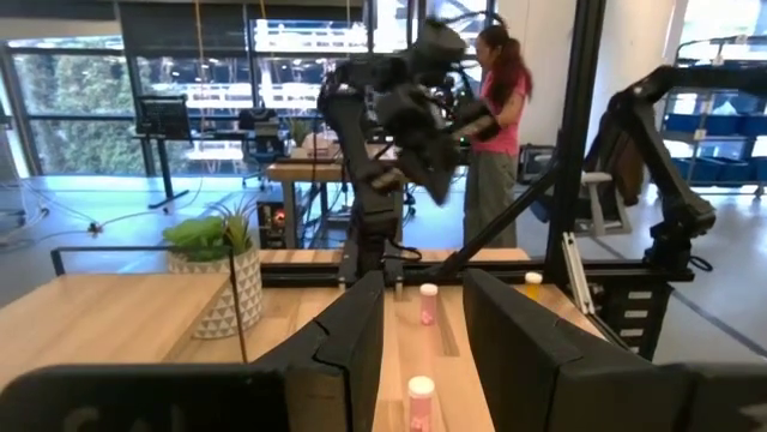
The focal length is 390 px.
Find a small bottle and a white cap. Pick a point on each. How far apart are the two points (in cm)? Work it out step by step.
Small bottle: at (429, 289), depth ≈ 62.7 cm
White cap: at (420, 384), depth ≈ 40.6 cm
Difference in the image plane ≈ 6.9 cm
Depth difference = 62.7 - 40.6 = 22.1 cm
Distance = √(difference in the image plane² + depth difference²) = √(6.9² + 22.1²) = 23.2 cm
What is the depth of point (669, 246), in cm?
77.3
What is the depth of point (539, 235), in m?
2.715
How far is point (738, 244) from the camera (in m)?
3.152
